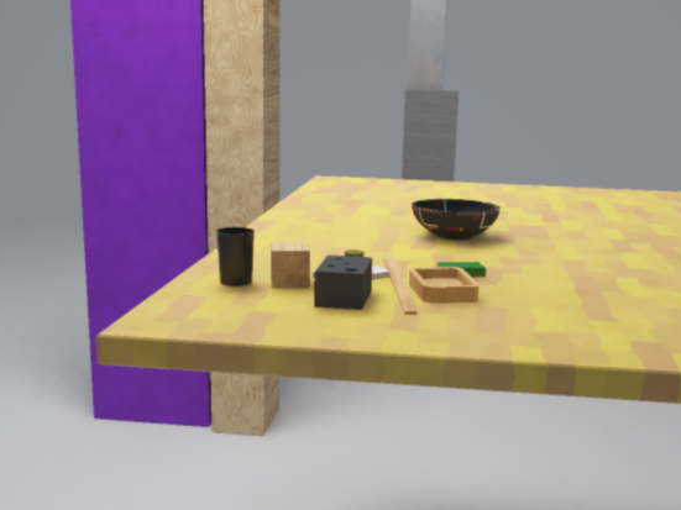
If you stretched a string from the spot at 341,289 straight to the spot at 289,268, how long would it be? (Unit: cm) 10.0 cm
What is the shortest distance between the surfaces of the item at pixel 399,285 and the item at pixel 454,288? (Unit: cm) 0.6 cm
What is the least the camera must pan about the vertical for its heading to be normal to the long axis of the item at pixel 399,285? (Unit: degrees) 88°
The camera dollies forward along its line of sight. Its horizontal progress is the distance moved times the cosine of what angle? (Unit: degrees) 13°
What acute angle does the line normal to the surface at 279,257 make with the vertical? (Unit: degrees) 87°
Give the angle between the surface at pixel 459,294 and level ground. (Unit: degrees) 90°
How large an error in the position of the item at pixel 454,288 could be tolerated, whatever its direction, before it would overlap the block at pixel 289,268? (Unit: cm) 11.8 cm
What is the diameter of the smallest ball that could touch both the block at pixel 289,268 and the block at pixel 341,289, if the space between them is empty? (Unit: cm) 1.9 cm
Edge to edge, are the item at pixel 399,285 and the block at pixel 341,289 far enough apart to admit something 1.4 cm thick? yes
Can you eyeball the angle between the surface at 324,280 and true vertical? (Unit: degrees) 0°
